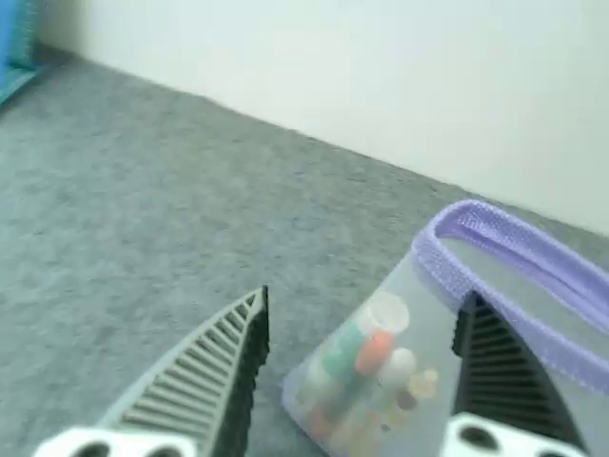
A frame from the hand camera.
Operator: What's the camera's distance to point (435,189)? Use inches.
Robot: ~20.3 inches
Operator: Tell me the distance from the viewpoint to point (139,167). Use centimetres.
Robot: ~39.0 centimetres
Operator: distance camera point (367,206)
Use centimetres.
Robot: ~45.7 centimetres
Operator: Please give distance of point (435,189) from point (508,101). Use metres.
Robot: ~0.121 metres
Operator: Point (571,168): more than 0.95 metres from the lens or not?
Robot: no
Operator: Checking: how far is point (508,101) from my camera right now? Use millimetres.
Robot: ~457 millimetres
